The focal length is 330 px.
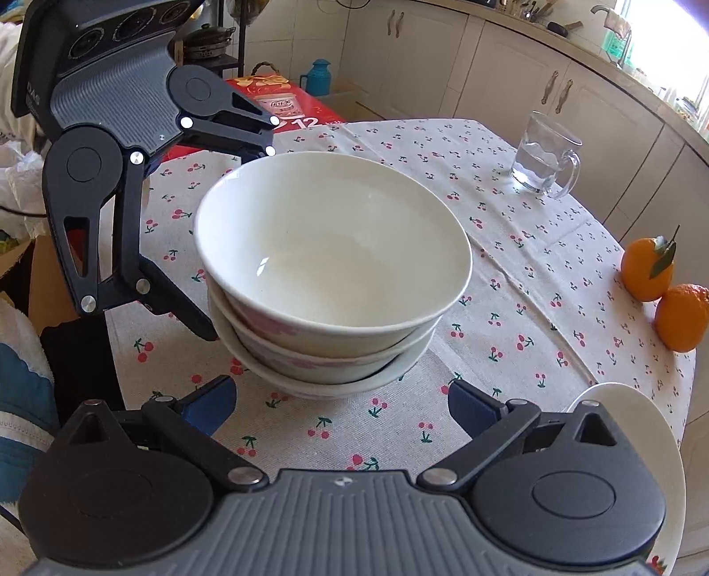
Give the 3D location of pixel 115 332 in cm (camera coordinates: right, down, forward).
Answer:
(-14.7, 1.8, 17.5)

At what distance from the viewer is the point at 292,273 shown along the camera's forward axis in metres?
0.151

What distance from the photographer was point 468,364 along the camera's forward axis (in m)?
0.207

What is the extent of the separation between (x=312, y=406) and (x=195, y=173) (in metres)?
0.249

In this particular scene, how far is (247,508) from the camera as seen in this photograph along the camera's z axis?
0.044 meters

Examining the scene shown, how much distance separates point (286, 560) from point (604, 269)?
17.35 inches

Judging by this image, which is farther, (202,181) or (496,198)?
(496,198)

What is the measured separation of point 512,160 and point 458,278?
1.399 ft

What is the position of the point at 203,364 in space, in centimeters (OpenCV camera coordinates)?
(-8.1, 3.5, 17.7)

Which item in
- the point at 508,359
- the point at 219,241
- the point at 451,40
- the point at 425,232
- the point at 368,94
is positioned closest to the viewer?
the point at 219,241

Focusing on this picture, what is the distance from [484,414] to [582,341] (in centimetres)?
21.3

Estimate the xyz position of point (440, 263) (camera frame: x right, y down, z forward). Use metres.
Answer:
(0.041, -0.018, 0.136)

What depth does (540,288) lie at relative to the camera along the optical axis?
266 millimetres

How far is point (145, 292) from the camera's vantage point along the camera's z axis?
13.1cm

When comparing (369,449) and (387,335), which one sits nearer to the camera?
(387,335)

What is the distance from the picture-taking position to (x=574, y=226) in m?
0.349

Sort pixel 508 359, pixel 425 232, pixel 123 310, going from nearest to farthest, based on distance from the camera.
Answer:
1. pixel 425 232
2. pixel 123 310
3. pixel 508 359

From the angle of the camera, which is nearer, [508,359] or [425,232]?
[425,232]

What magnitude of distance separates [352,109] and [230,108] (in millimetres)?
1681

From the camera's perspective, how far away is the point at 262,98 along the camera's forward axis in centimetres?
47.9

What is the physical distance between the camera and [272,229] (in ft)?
0.494

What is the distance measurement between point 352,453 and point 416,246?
0.363ft

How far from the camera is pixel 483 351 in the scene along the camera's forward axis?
0.704 feet
